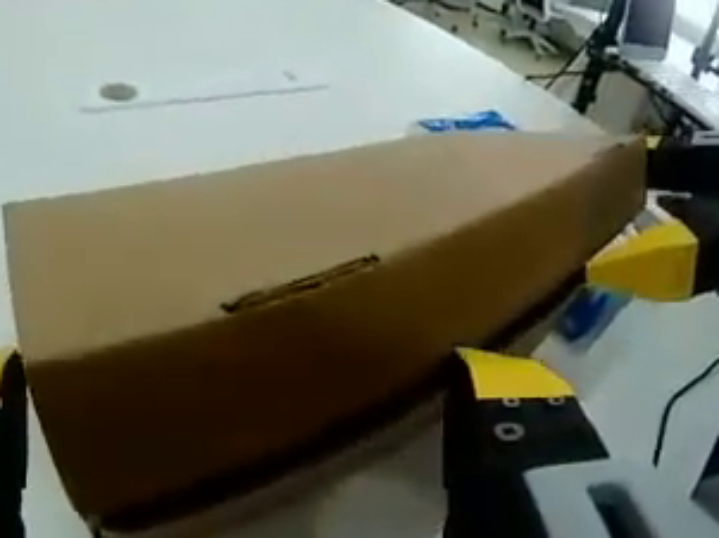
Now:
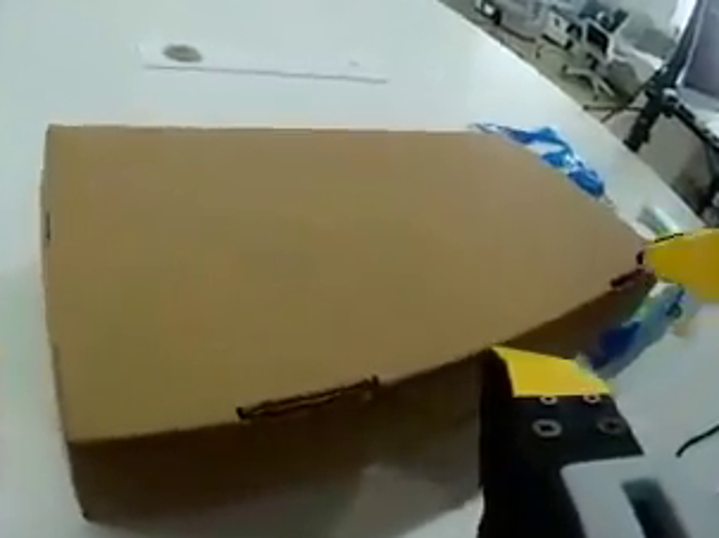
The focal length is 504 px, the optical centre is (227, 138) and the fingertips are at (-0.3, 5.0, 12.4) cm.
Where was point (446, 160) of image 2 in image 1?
[390, 172]
